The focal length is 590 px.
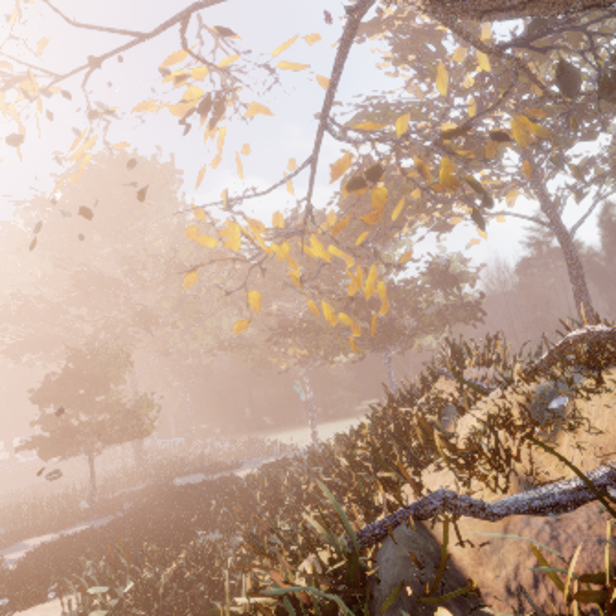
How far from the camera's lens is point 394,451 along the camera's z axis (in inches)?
571

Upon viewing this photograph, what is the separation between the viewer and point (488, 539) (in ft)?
17.9

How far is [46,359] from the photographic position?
4609 centimetres

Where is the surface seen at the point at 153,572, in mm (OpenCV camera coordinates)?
(-4029, 6754, 17079)

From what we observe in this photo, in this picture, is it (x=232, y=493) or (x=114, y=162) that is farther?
(x=114, y=162)

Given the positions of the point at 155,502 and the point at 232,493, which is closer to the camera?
the point at 232,493

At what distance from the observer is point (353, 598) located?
522cm

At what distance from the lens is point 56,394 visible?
3334 centimetres

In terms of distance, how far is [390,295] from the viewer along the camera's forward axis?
38.0m

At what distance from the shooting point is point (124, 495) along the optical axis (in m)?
40.1

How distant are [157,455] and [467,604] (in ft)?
226

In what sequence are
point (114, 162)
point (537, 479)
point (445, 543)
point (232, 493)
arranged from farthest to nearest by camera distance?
1. point (114, 162)
2. point (232, 493)
3. point (537, 479)
4. point (445, 543)

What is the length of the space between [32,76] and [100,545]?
60.3ft

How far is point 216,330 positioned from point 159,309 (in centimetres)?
511

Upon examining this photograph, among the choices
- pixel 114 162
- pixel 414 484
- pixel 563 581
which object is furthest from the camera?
pixel 114 162

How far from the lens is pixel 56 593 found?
19589mm

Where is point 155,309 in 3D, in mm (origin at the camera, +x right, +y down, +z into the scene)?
(-12867, -297, 51160)

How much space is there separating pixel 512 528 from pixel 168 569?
14.1 m

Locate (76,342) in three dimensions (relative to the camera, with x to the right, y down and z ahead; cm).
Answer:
(-1755, 220, 4657)

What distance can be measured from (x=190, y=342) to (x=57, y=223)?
1508 cm

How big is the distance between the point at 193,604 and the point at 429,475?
325 inches

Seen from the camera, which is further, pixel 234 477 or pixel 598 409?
pixel 234 477

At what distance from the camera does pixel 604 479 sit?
566 centimetres
